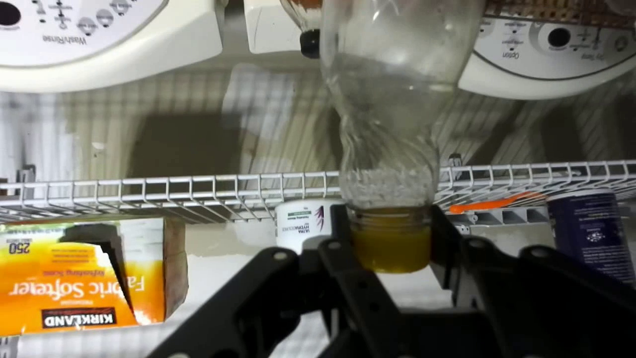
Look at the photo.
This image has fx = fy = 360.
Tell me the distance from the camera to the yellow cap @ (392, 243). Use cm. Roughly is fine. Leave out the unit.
15

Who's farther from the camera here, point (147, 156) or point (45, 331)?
point (147, 156)

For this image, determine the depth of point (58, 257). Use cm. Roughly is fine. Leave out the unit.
41

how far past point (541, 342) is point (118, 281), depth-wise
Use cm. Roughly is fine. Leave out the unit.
35

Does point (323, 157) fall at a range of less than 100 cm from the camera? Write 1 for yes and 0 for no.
1

